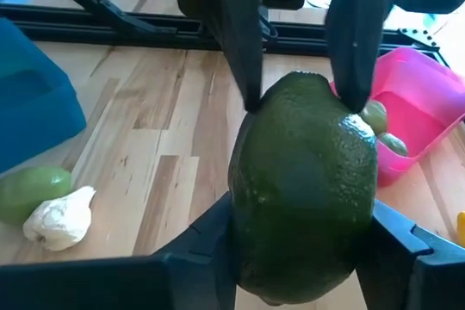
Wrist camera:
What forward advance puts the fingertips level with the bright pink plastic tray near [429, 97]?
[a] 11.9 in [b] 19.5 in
[a] 11.9 in

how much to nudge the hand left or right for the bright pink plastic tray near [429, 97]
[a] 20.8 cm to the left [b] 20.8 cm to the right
[b] 20.8 cm to the right

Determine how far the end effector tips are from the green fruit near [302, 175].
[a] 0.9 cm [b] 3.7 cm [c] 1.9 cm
[b] 3.7 cm

